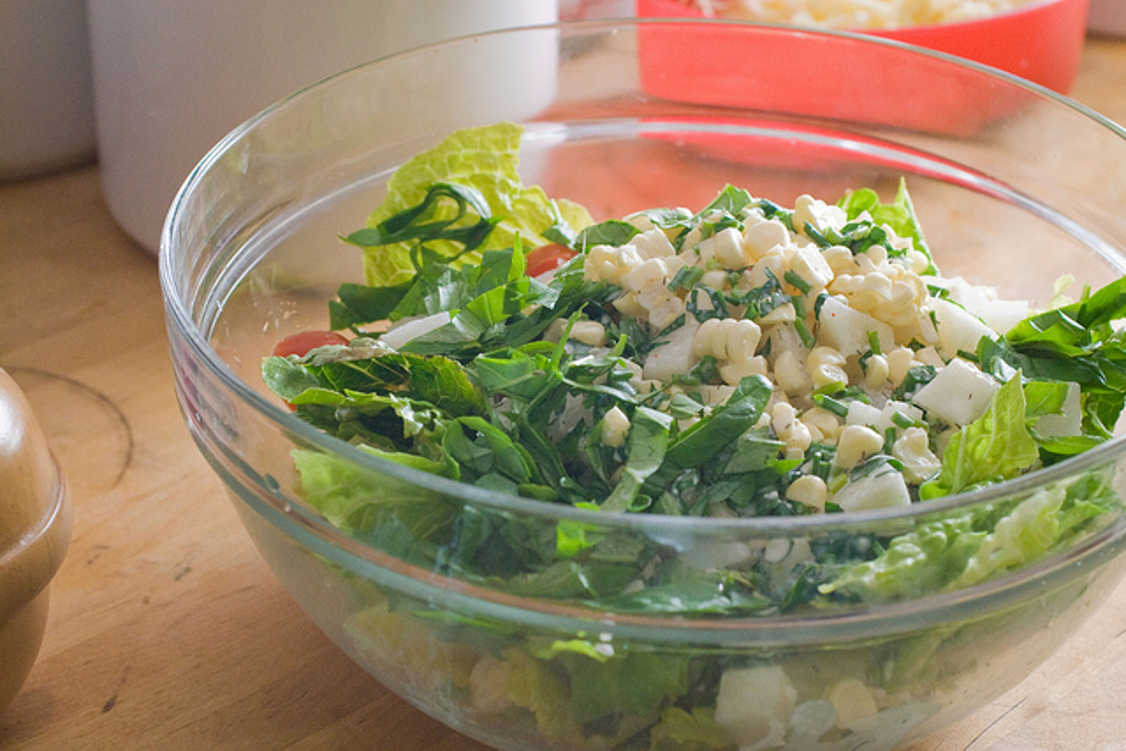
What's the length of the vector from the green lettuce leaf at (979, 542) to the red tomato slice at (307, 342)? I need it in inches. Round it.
9 inches
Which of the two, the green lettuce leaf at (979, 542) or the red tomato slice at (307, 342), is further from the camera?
the red tomato slice
